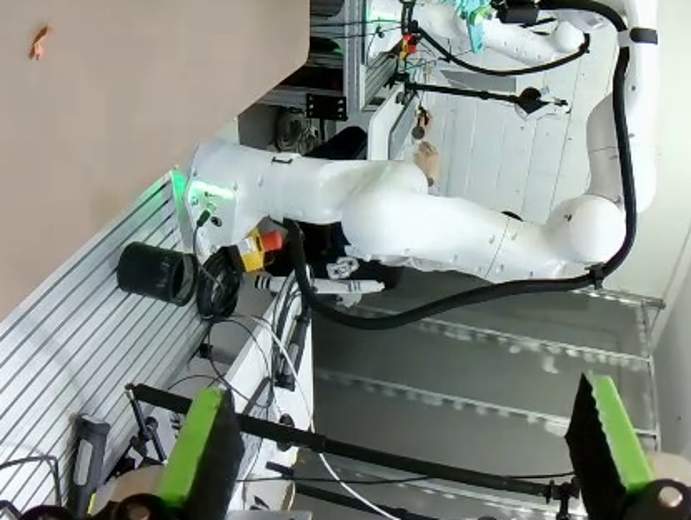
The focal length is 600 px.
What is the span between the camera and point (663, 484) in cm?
8.8

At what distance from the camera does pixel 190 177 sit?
3.112 ft

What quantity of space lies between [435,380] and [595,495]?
10.747 feet

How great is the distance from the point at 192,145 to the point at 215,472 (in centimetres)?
70.6

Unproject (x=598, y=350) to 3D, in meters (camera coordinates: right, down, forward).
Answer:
(1.603, 0.583, 3.555)

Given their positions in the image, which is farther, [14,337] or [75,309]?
[75,309]

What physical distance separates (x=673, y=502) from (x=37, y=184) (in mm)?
545

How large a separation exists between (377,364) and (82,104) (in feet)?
9.805

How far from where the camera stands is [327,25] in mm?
1865

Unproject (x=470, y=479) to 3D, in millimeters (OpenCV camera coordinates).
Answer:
(145, 257, 660)

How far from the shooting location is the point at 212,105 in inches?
31.39

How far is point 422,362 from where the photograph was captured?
3.393m

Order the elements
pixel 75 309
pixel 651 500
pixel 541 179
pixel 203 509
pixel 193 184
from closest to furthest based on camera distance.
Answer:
1. pixel 651 500
2. pixel 203 509
3. pixel 75 309
4. pixel 193 184
5. pixel 541 179

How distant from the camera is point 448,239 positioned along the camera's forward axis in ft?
2.888

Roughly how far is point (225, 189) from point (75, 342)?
0.339 meters

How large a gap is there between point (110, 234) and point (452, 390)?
2.698 metres

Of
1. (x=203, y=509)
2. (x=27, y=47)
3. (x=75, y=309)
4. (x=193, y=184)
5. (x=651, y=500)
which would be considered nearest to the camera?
(x=651, y=500)

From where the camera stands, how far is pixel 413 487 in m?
2.719

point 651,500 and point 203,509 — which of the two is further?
point 203,509

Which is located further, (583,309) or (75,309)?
(583,309)

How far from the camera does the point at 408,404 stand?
125.01 inches

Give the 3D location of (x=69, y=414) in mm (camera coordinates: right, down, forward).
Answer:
(-395, 221, 780)

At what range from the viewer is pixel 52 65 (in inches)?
18.74
